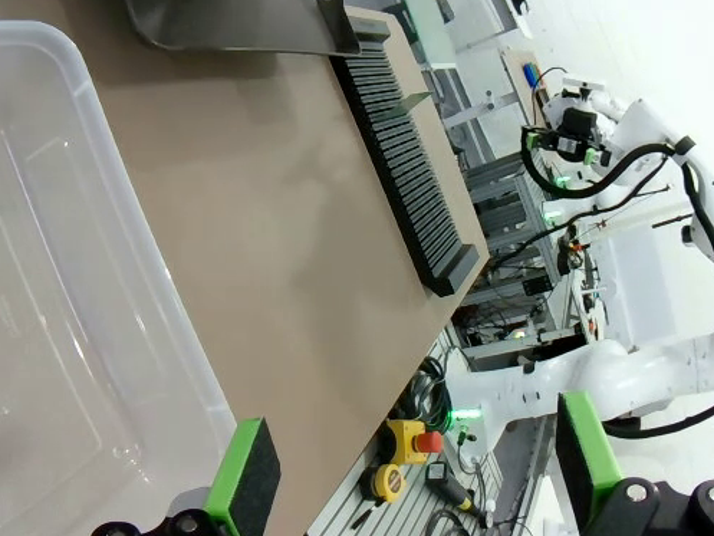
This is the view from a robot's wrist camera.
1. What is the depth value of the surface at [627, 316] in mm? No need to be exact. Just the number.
2728
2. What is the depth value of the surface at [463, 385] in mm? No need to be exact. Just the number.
1065
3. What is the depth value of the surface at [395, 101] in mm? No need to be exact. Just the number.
907
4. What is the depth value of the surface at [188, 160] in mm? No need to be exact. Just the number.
486
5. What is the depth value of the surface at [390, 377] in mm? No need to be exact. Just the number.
703
